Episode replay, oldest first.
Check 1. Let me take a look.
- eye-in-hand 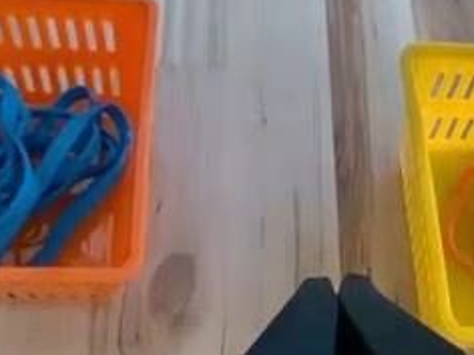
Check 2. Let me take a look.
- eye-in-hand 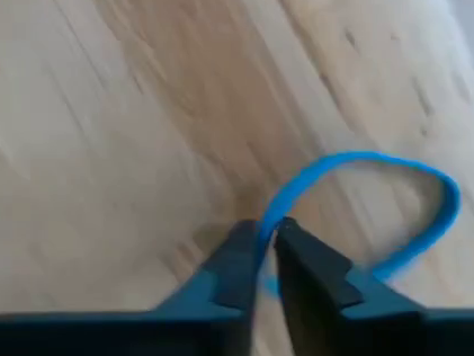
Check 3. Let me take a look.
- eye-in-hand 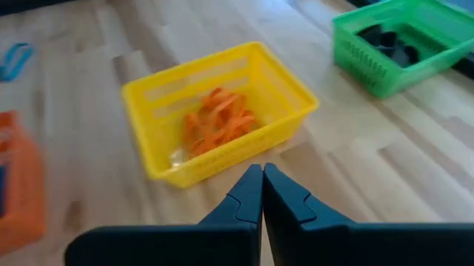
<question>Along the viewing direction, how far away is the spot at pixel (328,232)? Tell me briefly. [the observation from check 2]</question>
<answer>Around 12.0 cm.</answer>
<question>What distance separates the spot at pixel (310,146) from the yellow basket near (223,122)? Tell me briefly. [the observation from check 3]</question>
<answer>Just about 9.4 cm.</answer>
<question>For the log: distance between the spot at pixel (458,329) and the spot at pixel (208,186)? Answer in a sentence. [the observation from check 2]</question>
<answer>I'd say 8.3 cm.</answer>
